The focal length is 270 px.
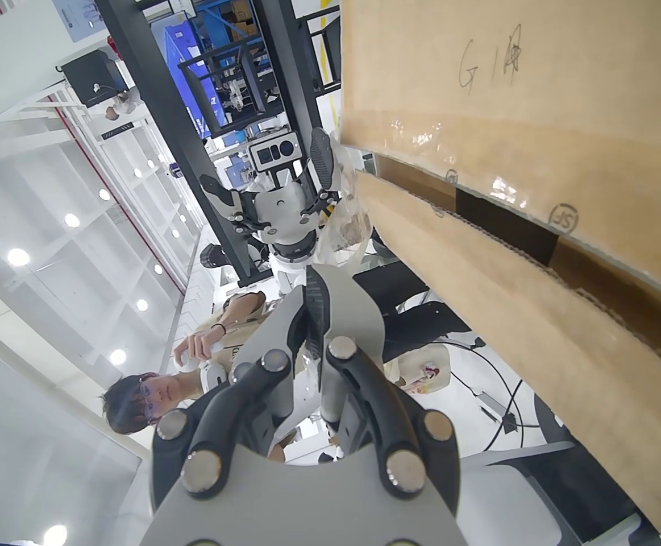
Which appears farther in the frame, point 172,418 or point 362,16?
point 362,16

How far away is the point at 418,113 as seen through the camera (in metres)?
0.160

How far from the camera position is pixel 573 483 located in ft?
2.090

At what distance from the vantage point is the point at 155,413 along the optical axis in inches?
33.96

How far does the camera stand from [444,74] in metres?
0.135

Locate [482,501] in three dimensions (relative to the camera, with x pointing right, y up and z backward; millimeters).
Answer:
(258, -389, -454)

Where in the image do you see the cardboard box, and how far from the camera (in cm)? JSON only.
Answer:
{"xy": [531, 113], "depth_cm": 10.2}

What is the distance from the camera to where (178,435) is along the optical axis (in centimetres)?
6.4

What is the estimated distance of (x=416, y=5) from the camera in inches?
5.48

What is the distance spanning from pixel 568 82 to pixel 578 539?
0.976 metres

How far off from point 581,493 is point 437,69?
0.968 m

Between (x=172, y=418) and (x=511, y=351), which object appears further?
(x=511, y=351)

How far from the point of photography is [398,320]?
96.2 cm

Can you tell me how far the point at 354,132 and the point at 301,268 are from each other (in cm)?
20.5

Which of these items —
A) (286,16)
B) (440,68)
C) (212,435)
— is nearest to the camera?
(212,435)

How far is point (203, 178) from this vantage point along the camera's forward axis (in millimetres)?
261

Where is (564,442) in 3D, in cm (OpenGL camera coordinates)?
(59.6, -43.5, -68.4)

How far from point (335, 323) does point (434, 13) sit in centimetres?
15.9
